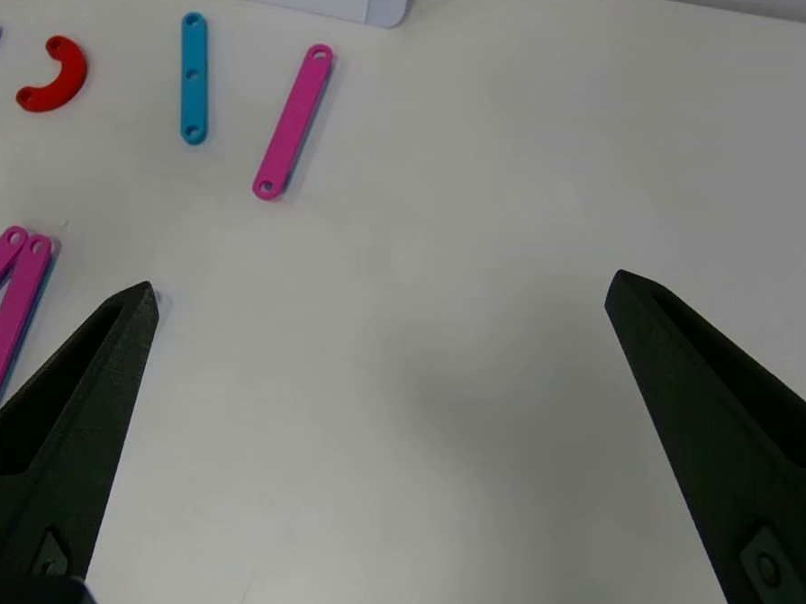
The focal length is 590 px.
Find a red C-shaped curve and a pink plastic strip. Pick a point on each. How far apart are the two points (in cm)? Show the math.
Red C-shaped curve: at (39, 98), depth ≈ 45.7 cm
Pink plastic strip: at (303, 101), depth ≈ 41.7 cm
Difference across the image ≈ 21.0 cm
Depth difference = 45.7 − 41.7 = 4.0 cm
Total distance = √(difference across the image² + depth difference²) = √(21.0² + 4.0²) = 21.4 cm
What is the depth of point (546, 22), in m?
0.427
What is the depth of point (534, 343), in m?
0.362
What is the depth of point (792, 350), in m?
0.344
